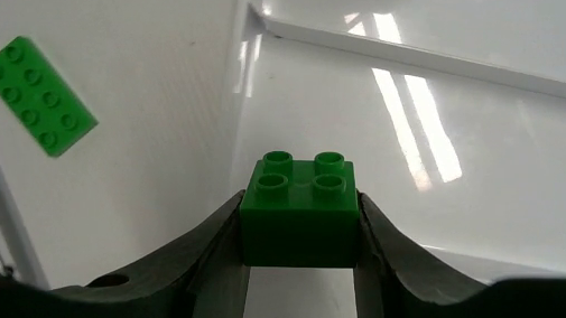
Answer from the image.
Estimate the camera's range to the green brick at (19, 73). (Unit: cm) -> That's 24.4cm.
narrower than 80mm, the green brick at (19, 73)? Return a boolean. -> true
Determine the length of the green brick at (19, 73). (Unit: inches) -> Around 2.5in long.
